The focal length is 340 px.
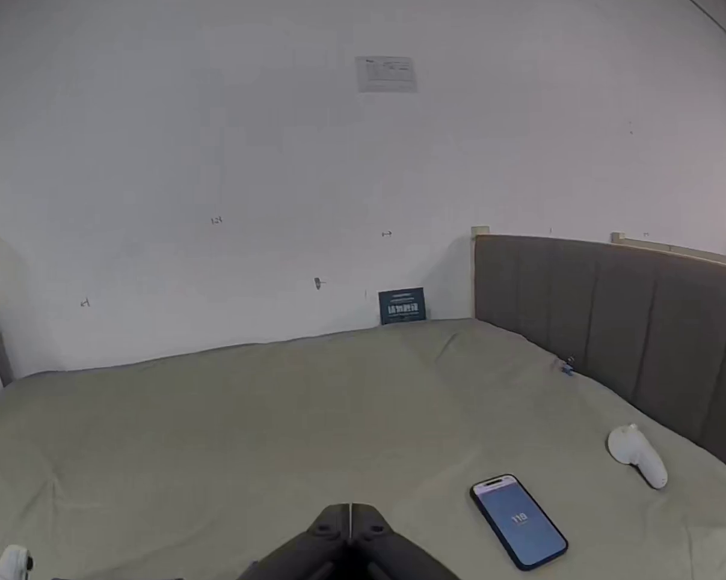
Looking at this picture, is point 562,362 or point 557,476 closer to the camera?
point 557,476

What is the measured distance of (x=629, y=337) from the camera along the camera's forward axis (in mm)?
513

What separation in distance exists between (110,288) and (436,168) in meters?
1.352

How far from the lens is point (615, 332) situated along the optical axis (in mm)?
553

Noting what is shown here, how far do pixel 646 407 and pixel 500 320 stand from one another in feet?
1.998

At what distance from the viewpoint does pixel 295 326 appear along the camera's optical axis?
1.273 metres

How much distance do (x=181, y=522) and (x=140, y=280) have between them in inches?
42.18

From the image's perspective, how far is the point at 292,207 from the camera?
1.212 metres

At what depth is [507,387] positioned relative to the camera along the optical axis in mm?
640

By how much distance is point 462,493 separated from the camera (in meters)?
0.392

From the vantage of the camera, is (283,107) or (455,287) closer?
(283,107)

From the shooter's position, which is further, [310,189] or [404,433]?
[310,189]

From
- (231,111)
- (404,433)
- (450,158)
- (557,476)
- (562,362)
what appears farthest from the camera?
(450,158)

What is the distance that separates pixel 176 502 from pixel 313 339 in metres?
0.784

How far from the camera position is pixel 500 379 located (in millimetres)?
678

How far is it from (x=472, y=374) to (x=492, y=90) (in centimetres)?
120.4

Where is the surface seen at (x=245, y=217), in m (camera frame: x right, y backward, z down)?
(-0.421, -1.190, -0.273)

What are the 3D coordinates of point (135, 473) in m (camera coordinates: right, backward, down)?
(-0.403, -0.448, 0.303)

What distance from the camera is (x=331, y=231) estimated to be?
124.7cm

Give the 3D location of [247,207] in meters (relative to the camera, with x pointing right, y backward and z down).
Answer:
(-0.411, -1.186, -0.312)

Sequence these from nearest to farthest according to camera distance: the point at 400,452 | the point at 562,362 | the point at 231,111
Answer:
1. the point at 400,452
2. the point at 562,362
3. the point at 231,111

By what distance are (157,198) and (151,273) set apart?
0.290m

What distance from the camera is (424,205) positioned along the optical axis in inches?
50.44
